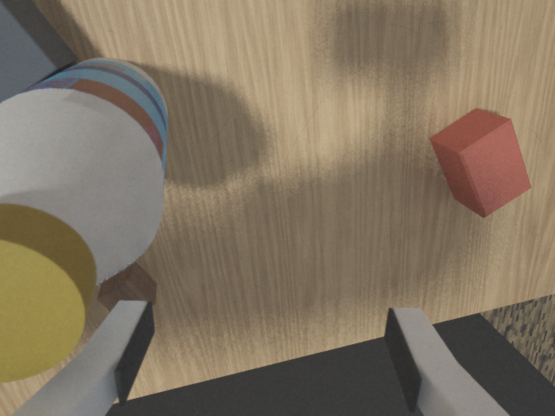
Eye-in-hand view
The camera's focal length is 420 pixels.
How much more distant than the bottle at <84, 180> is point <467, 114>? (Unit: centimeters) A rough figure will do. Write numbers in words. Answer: sixteen centimetres
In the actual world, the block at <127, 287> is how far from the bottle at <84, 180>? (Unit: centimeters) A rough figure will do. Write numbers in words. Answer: fifteen centimetres
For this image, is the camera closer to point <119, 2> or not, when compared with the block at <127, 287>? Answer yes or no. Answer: yes
